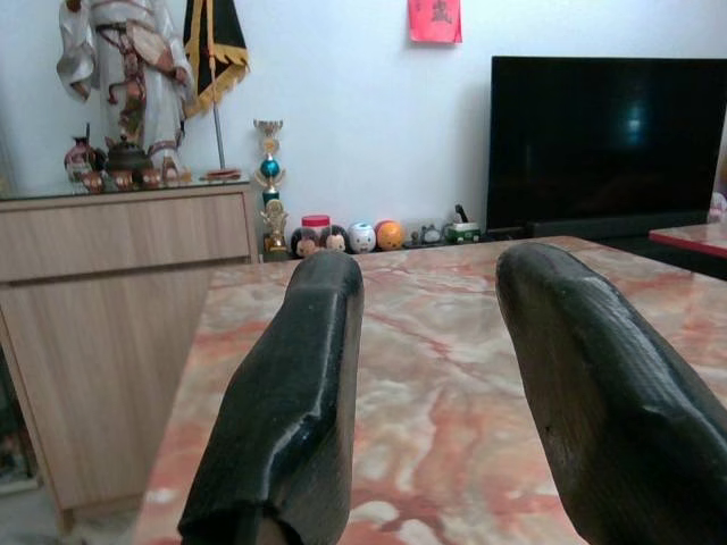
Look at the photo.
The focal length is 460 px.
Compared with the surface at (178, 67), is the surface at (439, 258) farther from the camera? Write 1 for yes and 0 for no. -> 0
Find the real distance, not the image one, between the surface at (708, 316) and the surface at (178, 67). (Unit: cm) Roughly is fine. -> 128 cm
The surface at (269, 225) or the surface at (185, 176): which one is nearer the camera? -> The surface at (185, 176)
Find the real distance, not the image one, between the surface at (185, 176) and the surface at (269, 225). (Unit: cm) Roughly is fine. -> 33 cm
